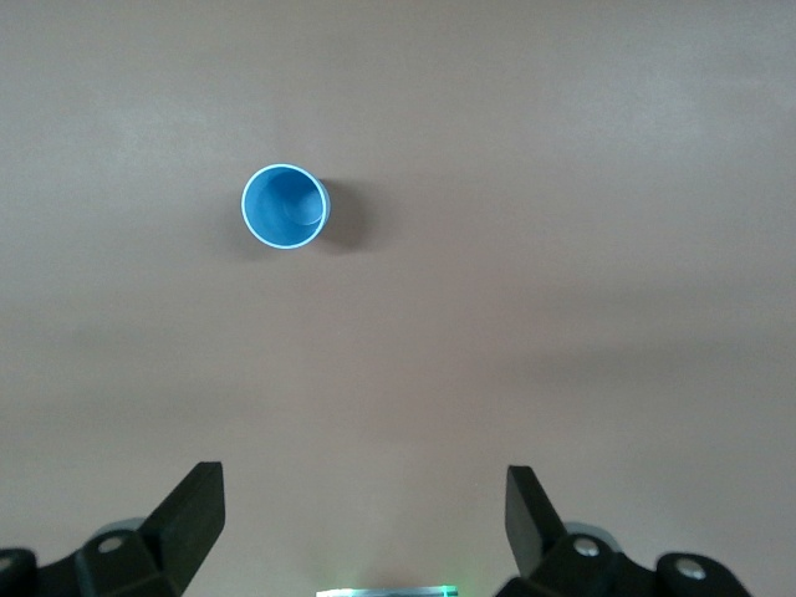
Identify whether the end effector should move up or down in the wrist image to point at the blue cup.
A. up B. down
A
how far sideways is the blue cup from the tool tip
A. left: 0.116 m B. right: 0.116 m
A
How far in the gripper's pointing direction does the blue cup lie beyond the fingertips?
A. 0.194 m B. 0.405 m C. 1.767 m D. 0.846 m
B
